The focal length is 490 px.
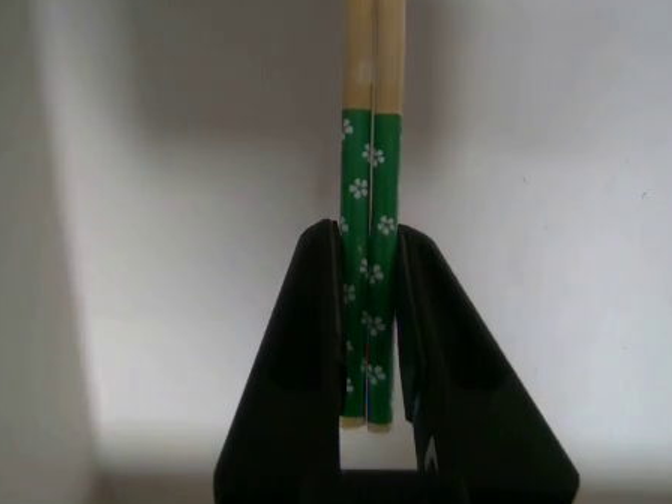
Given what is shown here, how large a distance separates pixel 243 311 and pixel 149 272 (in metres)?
0.037

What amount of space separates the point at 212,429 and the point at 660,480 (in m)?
0.192

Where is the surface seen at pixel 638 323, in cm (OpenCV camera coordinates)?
(11.6, 2.8, 18.9)

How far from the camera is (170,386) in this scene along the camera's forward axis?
19.3 centimetres

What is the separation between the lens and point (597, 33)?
0.156m

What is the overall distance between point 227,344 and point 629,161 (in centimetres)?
16.0

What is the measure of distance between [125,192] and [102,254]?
0.025 metres

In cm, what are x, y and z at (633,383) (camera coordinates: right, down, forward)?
(11.9, 5.3, 19.6)

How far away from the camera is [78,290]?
178mm

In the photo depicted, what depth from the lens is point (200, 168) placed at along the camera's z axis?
16.9cm

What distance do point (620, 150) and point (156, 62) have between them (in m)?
0.159

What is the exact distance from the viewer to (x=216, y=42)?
0.159m

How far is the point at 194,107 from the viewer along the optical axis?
16.4 cm

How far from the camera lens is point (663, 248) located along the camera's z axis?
180mm

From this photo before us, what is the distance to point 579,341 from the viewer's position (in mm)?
191

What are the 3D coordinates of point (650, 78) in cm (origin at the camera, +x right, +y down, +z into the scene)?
(10.3, -5.7, 16.1)

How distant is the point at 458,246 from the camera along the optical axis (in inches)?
7.06

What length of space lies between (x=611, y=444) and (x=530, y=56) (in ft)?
0.524
